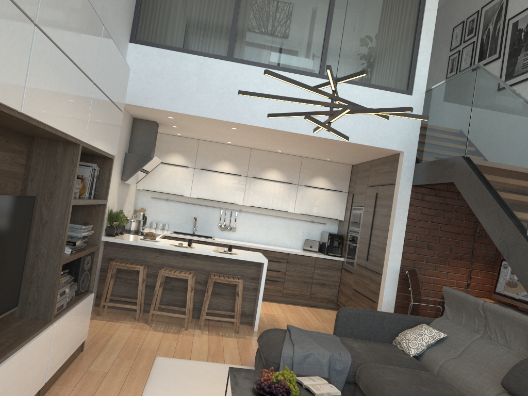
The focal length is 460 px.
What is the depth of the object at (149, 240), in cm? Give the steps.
Opposite edges: (139, 238), (160, 241)
Real size ≈ 25.5 cm
Size in pixels = √((160 − 139)² + (241 − 238)²) = 21 px
Distance = focal length × real size ÷ size in pixels = 460 × 25.5 ÷ 21 = 558.6 cm
